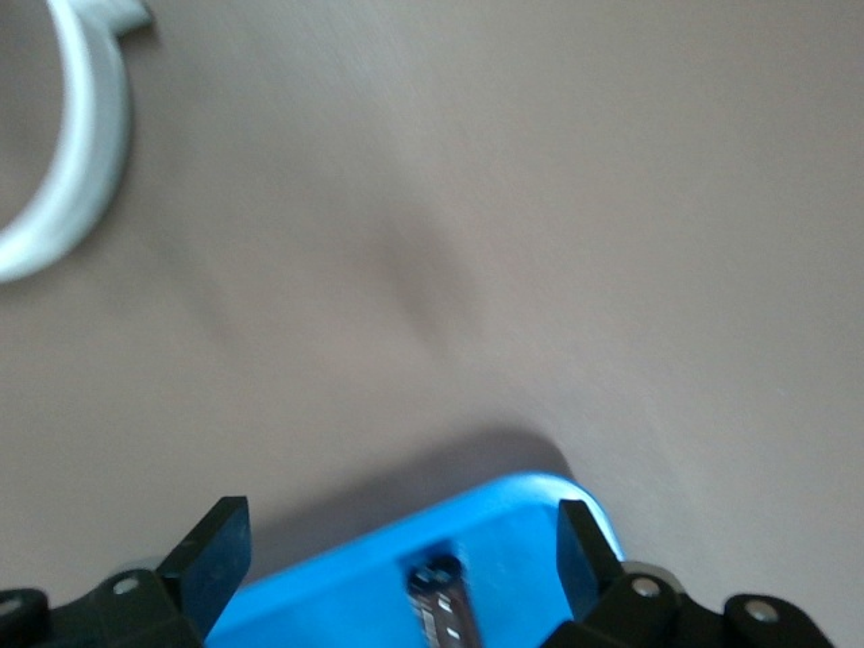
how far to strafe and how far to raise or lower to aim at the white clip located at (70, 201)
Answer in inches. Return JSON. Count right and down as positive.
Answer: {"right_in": -5.4, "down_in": -4.3}
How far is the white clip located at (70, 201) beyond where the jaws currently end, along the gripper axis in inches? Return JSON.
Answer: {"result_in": 2.2}
